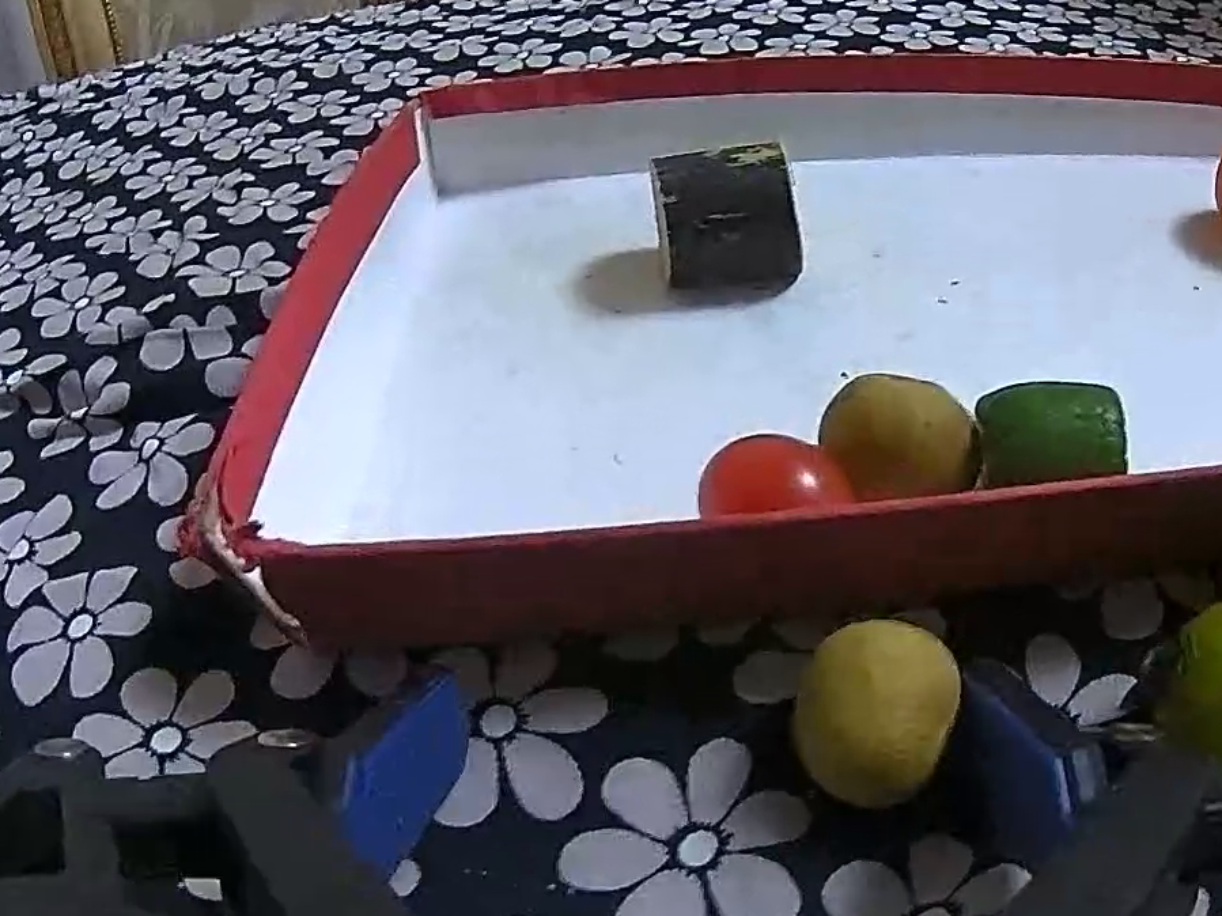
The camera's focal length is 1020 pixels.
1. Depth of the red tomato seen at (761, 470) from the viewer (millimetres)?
roughly 174mm
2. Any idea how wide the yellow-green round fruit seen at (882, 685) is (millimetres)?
roughly 23mm
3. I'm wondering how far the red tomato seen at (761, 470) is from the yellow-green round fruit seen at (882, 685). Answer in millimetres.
roughly 48mm
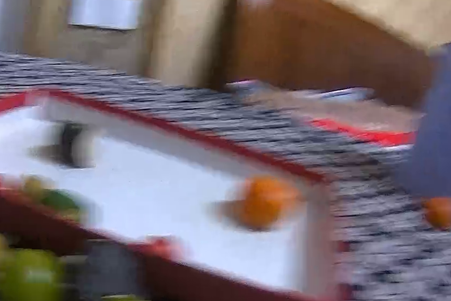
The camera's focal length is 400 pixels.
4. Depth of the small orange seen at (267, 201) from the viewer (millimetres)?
roughly 300mm
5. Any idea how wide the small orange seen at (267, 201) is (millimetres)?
roughly 37mm
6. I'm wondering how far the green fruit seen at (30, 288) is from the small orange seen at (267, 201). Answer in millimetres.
roughly 182mm
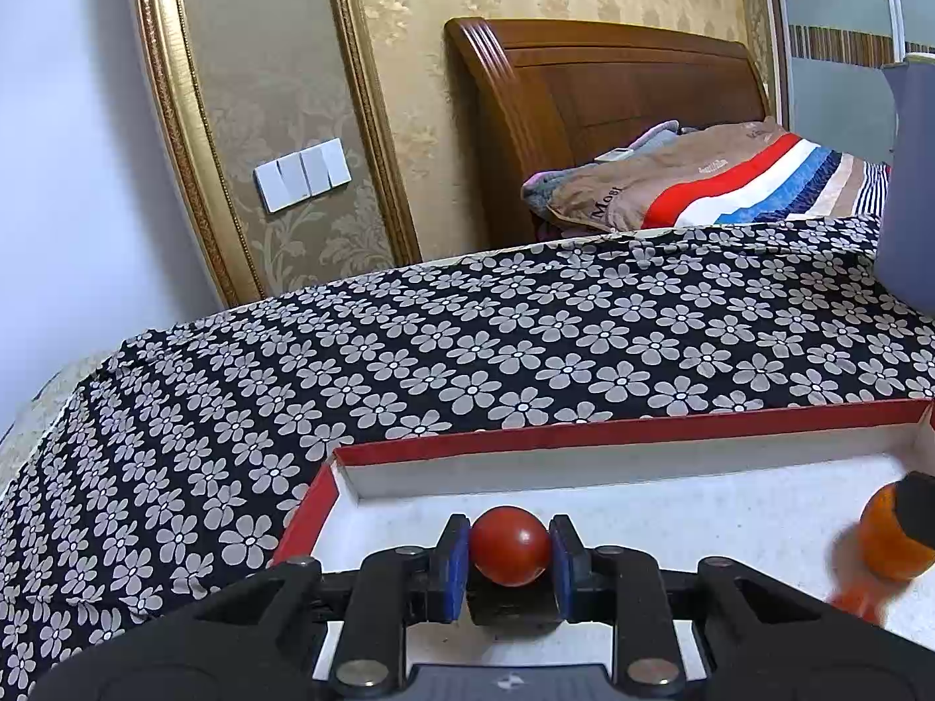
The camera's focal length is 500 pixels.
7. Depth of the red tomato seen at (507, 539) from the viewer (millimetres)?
roughly 135mm
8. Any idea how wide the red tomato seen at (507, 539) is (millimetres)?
roughly 24mm
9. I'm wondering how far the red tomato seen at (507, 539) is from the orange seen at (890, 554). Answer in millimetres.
roughly 158mm
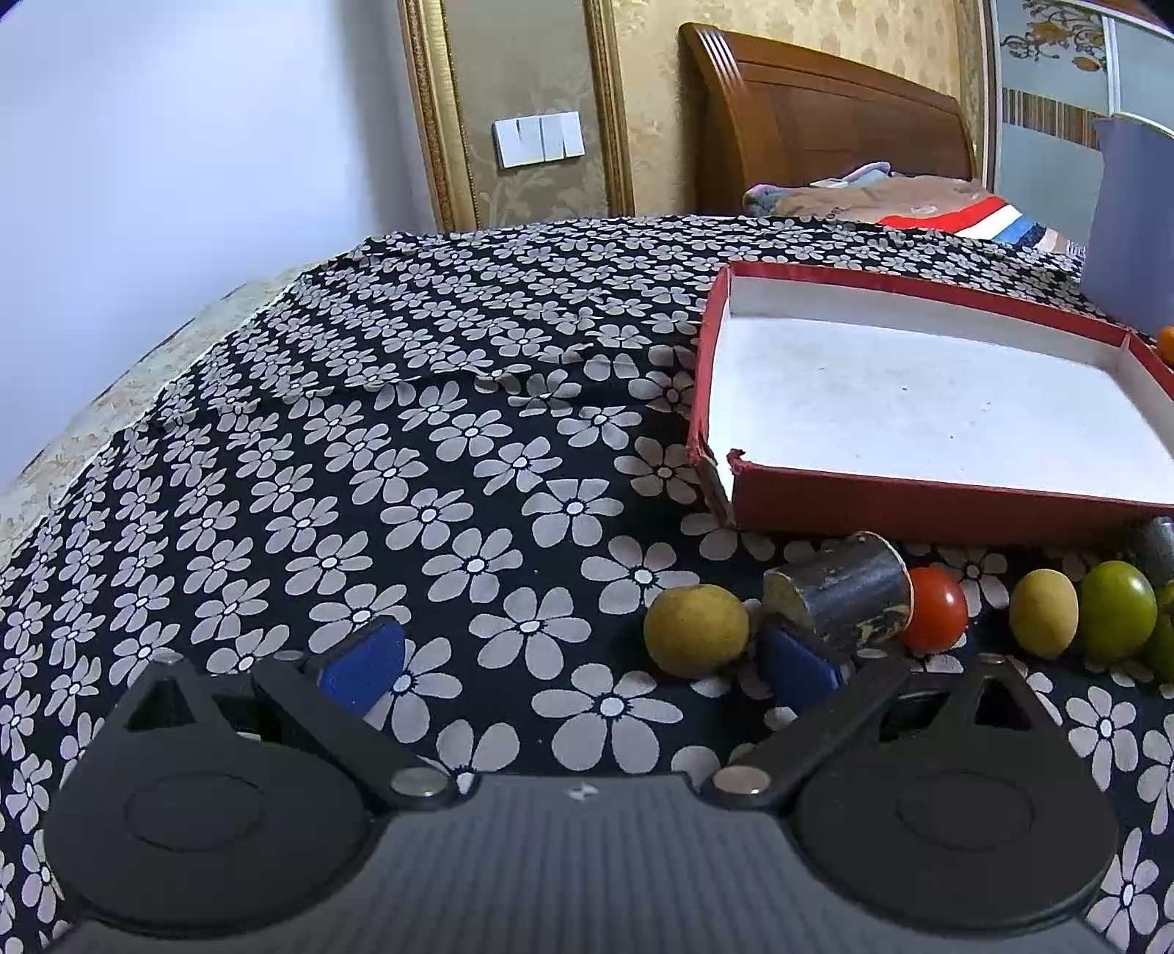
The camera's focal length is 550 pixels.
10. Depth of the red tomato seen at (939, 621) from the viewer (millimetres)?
roughly 133mm
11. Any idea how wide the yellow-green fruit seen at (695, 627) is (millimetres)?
roughly 28mm
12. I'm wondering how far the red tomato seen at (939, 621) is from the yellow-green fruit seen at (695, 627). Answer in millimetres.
roughly 75mm
